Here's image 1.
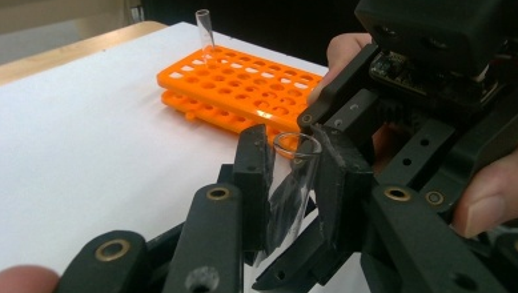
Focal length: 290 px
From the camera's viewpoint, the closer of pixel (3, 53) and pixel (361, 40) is pixel (361, 40).
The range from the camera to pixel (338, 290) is 21.8 centimetres.
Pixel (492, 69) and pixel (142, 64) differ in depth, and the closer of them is pixel (492, 69).
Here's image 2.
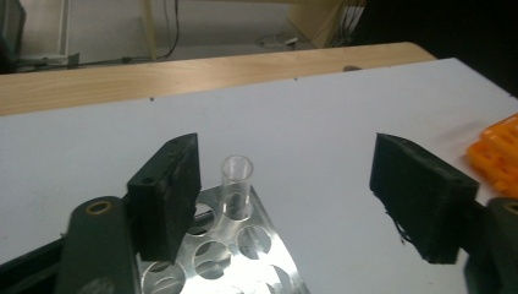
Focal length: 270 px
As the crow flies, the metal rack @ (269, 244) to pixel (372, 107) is 30.1 centimetres.
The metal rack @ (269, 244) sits 14.3 centimetres from the camera.
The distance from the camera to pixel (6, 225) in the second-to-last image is 22.9 centimetres.
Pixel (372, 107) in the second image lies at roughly 37.7 centimetres from the camera.
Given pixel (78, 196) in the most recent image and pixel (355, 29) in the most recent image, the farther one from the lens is pixel (355, 29) in the most recent image.
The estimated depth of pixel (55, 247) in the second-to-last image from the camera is 22.1 centimetres.
